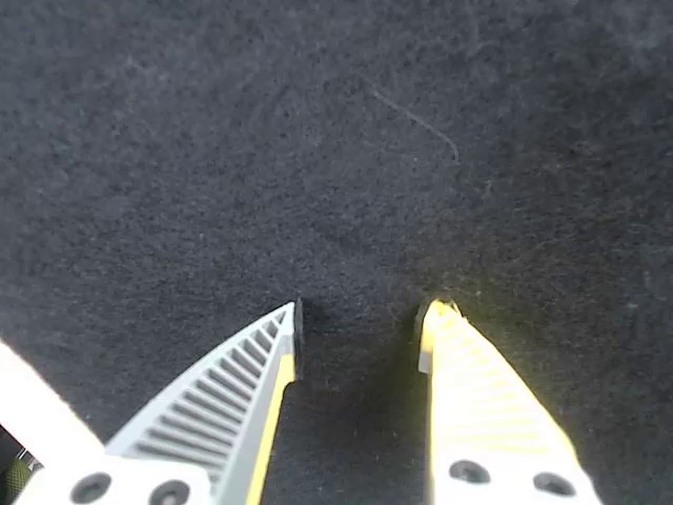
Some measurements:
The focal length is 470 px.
Where along the depth axis is the spot at (x=358, y=387), counting from the camera? Use cm.
16.9
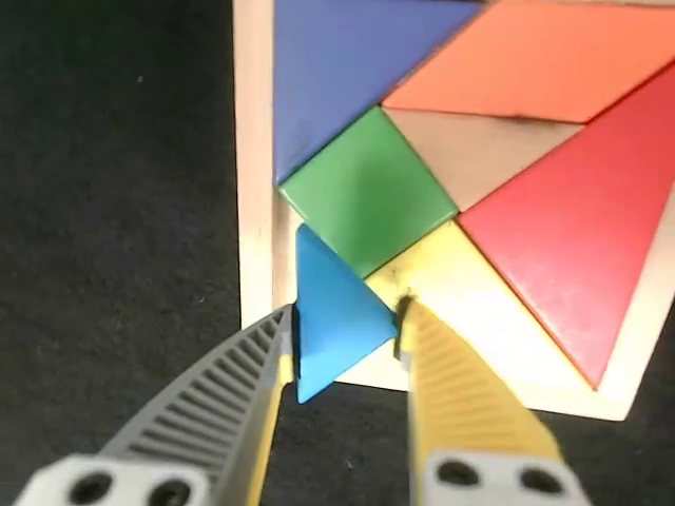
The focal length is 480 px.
Where along the depth axis is the spot at (x=4, y=427), counting from the camera? Use cm.
22.6
